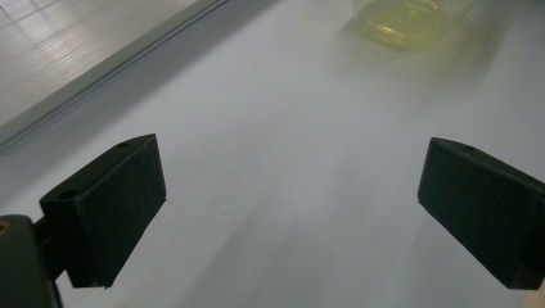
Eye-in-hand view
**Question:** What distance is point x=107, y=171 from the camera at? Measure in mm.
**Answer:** 71 mm

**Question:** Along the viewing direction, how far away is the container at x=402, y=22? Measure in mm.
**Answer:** 223 mm

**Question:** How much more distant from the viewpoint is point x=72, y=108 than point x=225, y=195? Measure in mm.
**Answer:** 45 mm

